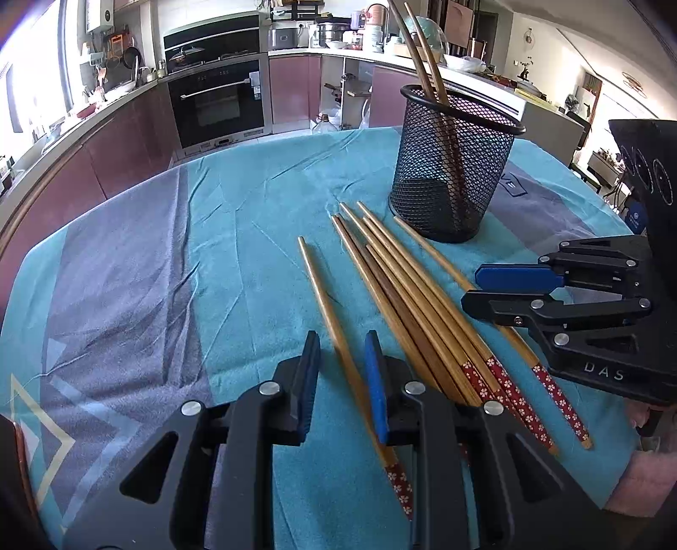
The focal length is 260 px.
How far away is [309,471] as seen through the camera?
0.277ft

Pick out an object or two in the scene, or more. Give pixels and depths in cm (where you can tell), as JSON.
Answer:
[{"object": "oven", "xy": [220, 106], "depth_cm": 161.6}, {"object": "black mesh holder", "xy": [448, 178]}]

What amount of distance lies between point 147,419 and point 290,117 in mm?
2380

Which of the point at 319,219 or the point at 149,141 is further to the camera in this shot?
the point at 149,141

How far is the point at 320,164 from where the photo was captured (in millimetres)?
233

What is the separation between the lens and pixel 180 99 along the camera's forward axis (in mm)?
1400

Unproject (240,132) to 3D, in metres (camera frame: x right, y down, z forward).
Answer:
(-0.858, -1.199, 1.873)

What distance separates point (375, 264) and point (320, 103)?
2.042 metres

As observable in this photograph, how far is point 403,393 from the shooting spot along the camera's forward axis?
73 millimetres

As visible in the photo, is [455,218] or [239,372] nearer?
[239,372]

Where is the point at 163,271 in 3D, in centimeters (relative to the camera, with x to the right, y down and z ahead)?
(-11.9, 0.0, 14.5)

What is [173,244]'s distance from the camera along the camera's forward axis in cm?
16.1

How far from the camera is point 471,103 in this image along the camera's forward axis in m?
0.154

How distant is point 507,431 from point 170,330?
0.158 m

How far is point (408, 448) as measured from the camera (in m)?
0.091

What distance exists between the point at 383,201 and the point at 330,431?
168 mm

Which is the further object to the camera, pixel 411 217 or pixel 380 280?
pixel 411 217

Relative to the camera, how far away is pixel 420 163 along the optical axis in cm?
14.8
